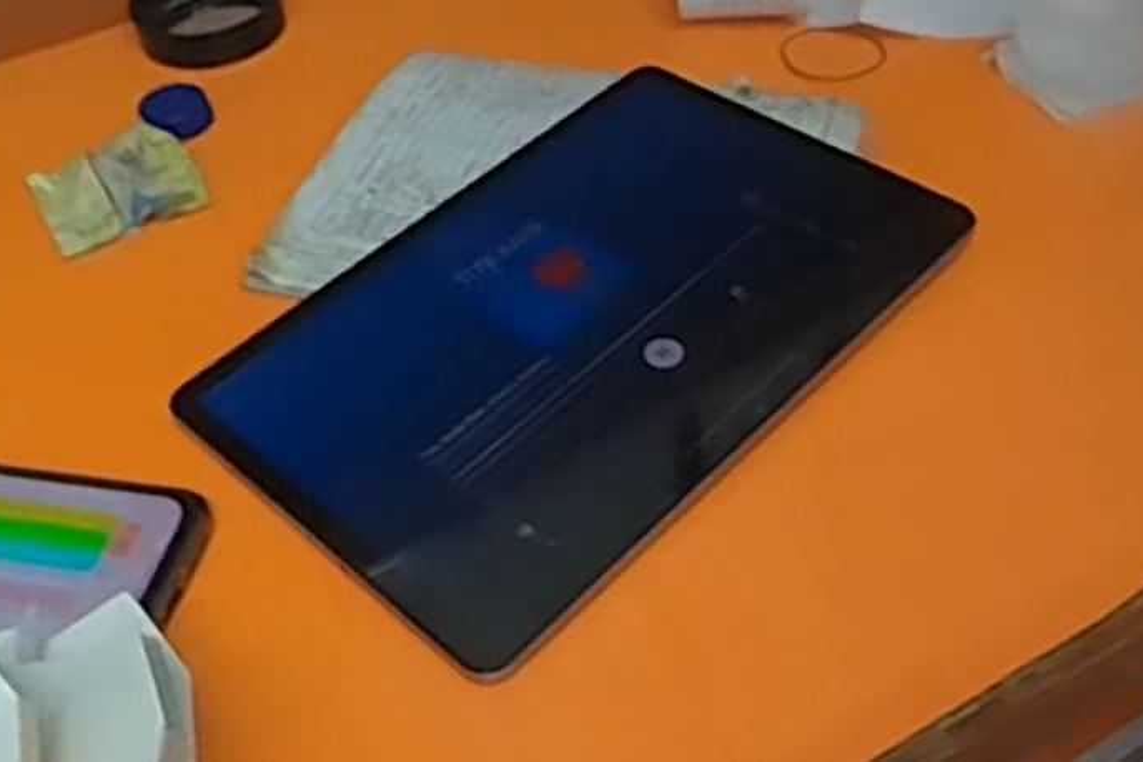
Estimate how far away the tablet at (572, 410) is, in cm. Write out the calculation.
Edges: (331, 556), (788, 125)
Real size ≈ 22.4 cm
Size in the image = √((788 − 331)² + (556 − 125)²) = 628 px
Focal length ≈ 1260 px
Distance from the camera = focal length × real size ÷ size in the image = 1260 × 22.4 ÷ 628 = 44.9 cm
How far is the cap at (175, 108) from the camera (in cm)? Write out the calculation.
Edges: (137, 111), (214, 111)
Real size ≈ 3.5 cm
Size in the image = 214 − 137 = 77 px
Distance from the camera = focal length × real size ÷ size in the image = 1260 × 3.5 ÷ 77 = 57.3 cm
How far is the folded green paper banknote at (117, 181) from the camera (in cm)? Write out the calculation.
Edges: (46, 227), (191, 155)
Real size ≈ 6.9 cm
Size in the image = √((191 − 46)² + (227 − 155)²) = 162 px
Distance from the camera = focal length × real size ÷ size in the image = 1260 × 6.9 ÷ 162 = 53.7 cm
